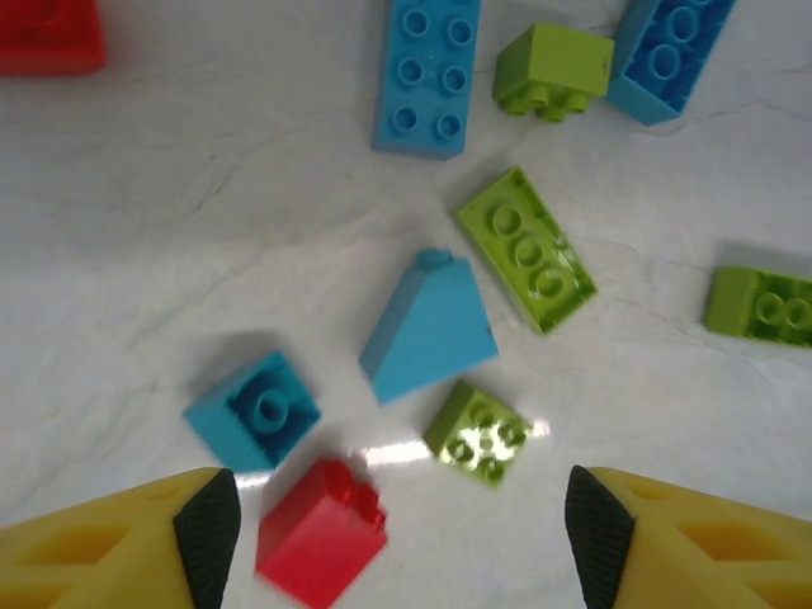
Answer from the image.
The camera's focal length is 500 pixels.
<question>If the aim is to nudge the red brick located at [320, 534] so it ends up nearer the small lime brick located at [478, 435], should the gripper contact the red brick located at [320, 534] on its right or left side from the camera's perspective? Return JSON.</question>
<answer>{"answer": "left"}</answer>
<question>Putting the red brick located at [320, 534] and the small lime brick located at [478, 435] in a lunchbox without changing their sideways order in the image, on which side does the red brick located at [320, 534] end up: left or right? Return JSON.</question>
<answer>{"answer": "left"}</answer>
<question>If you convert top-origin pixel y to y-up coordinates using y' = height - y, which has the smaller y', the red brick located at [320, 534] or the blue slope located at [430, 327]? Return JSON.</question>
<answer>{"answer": "the red brick"}</answer>
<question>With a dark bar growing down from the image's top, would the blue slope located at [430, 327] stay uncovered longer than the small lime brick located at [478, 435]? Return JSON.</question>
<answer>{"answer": "no"}</answer>
